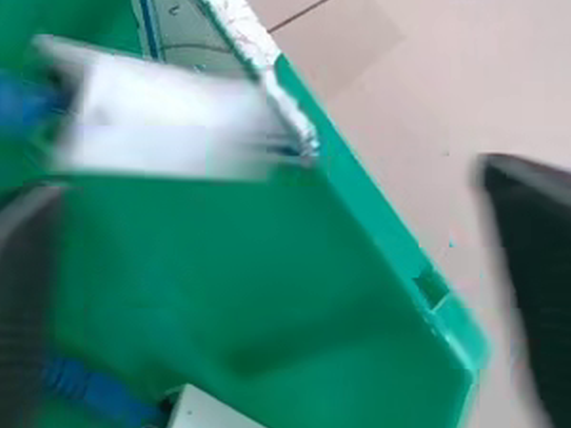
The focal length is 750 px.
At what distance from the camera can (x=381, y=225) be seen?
16.1cm

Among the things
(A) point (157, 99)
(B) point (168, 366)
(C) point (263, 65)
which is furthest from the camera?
(B) point (168, 366)

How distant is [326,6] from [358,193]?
0.168 meters

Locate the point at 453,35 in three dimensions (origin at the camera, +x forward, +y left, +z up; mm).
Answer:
(350, -77, 83)

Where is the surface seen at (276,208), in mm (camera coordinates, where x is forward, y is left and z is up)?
(169, 2, 1)

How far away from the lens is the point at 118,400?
185 mm

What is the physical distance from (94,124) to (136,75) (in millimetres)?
12

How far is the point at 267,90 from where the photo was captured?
0.505 ft

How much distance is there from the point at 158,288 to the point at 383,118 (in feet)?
0.446

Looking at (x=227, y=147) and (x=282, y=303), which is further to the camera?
(x=282, y=303)

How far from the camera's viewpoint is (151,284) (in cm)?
19.8

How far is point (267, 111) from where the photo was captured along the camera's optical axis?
150 millimetres

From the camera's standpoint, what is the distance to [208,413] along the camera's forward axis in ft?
0.610

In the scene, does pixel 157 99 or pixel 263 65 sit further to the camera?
pixel 263 65

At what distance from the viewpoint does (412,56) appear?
1.067 feet

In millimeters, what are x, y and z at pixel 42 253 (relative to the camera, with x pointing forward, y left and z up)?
(92, 30, -5)

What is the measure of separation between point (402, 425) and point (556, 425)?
0.091 metres

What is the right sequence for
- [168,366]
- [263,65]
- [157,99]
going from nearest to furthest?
[157,99] < [263,65] < [168,366]

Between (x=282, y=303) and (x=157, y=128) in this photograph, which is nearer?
(x=157, y=128)

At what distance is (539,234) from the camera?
8.9cm

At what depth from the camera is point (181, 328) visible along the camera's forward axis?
0.652ft

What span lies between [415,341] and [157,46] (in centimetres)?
8.6

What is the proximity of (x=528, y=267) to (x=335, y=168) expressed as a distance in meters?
0.071
